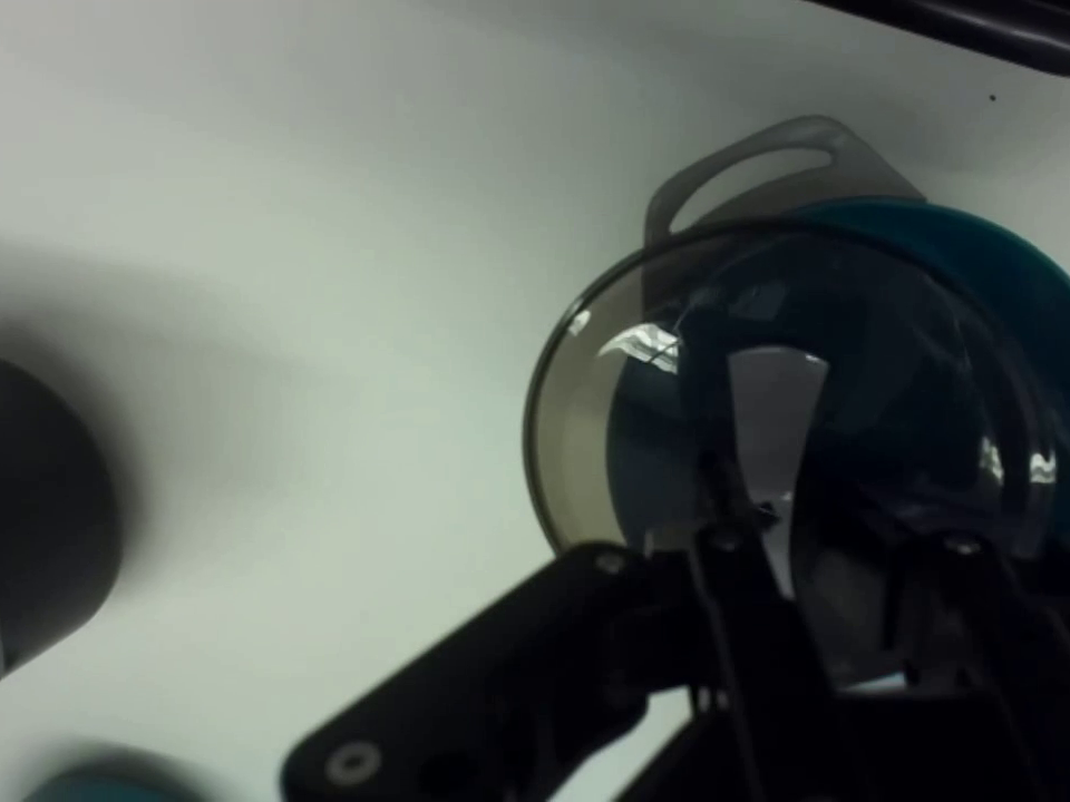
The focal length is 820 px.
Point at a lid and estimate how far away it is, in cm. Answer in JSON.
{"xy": [775, 382], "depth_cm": 16.9}
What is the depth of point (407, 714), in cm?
9.1
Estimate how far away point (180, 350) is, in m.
0.281
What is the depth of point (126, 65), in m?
0.258
